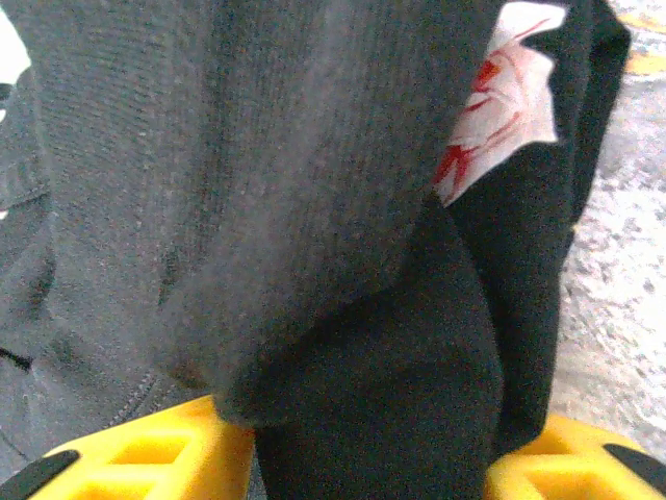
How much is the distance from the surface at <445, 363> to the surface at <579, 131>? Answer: 47 millimetres
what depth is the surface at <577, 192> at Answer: 73 millimetres
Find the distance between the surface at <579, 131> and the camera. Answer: 70 millimetres
